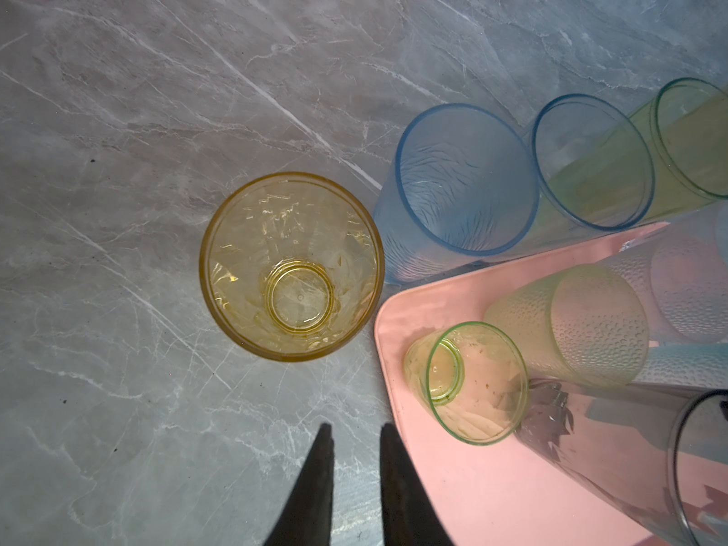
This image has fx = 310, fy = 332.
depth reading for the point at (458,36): 36.1cm
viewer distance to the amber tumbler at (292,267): 27.4cm
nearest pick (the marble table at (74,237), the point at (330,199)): the point at (330,199)
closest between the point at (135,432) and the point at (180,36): the point at (135,432)
